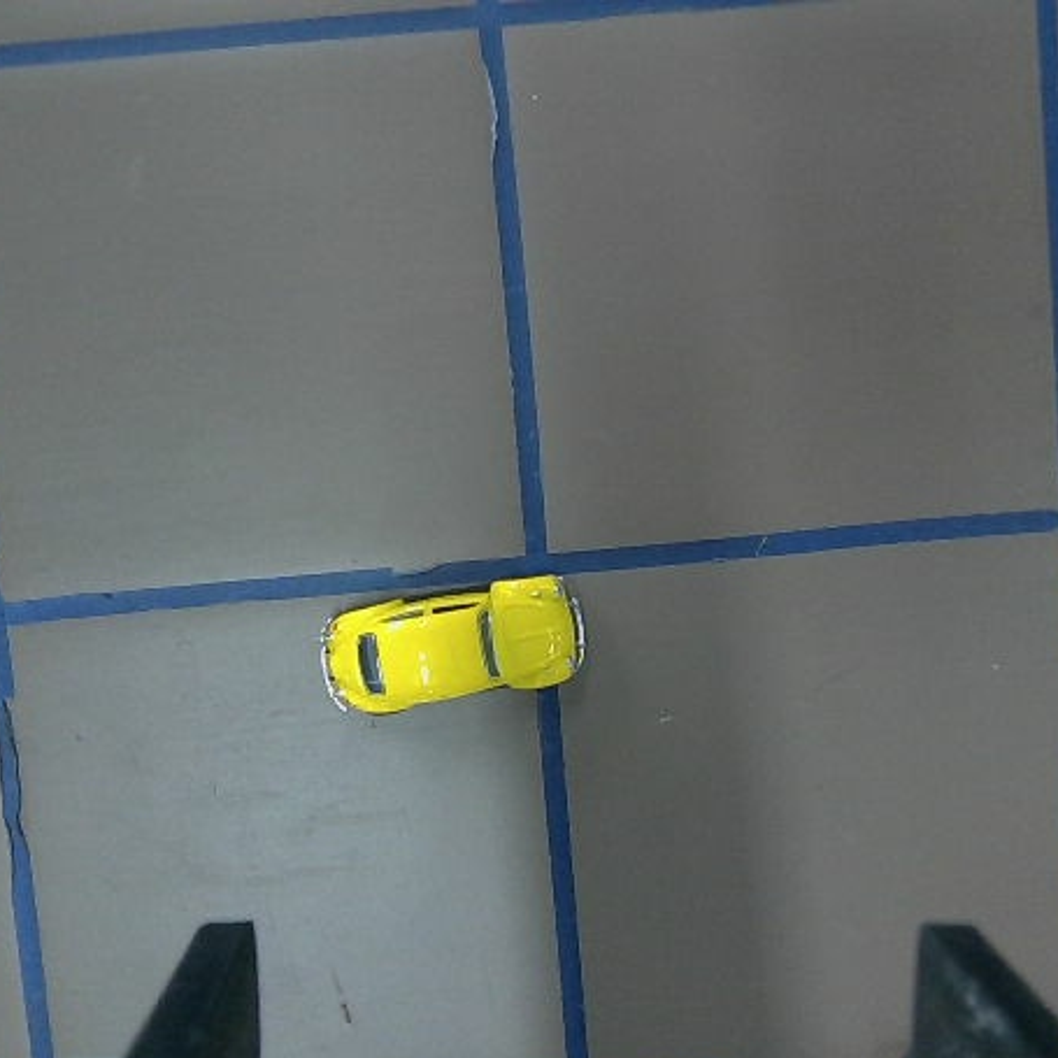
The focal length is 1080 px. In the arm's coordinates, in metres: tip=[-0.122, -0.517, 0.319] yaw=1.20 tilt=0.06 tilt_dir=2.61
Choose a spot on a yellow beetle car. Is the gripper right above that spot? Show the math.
Yellow beetle car: at (398, 656)
Where the gripper would land: (518, 668)
Offset right in the image ≈ -0.049 m
Offset up in the image ≈ 0.007 m
Image right, in the arm's axes = (cos(yaw), sin(yaw)) = (cos(1.20), sin(1.20)) = (0.362, 0.932)
Image up, in the arm's axes = (-sin(yaw), cos(yaw)) = (-0.932, 0.362)
Move = offset right * image right + offset up * image up = -0.049 * (0.362, 0.932) + 0.007 * (-0.932, 0.362) = (-0.024, -0.043) m
New position = tip + move = (-0.122, -0.517) + (-0.024, -0.043) = (-0.146, -0.560) m
Distance to move = sqrt((-0.024)^2 + (-0.043)^2) = 0.049 m
Lined up (within 0.02 m)? 0.049 >= 0.02, so no
